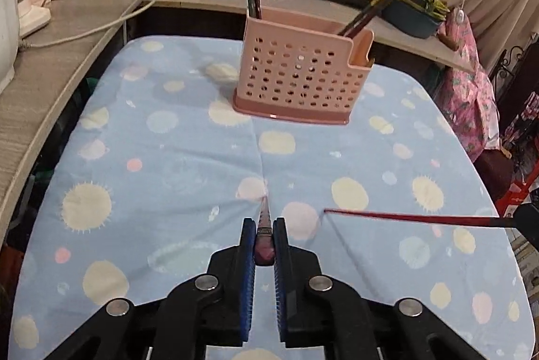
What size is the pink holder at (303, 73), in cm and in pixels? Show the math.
True size ≈ 15.8 cm
Edge pixels: (295, 121), (314, 16)
Size in pixels = sqrt((314 - 295)^2 + (121 - 16)^2) = 107 px
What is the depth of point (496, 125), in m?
0.99
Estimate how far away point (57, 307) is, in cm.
19.5
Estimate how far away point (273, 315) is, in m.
0.24
